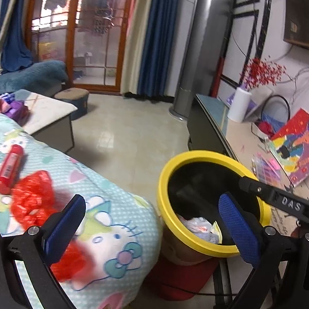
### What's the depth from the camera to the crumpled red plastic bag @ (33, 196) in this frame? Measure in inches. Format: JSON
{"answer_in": 6}

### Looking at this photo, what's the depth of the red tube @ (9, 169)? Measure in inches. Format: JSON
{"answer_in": 7}

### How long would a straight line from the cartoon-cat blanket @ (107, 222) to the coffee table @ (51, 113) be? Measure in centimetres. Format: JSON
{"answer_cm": 70}

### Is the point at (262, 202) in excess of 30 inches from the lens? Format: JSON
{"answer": false}

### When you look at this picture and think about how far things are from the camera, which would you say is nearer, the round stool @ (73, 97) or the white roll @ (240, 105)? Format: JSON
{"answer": "white roll"}

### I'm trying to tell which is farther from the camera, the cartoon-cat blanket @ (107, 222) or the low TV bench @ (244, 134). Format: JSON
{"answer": "low TV bench"}

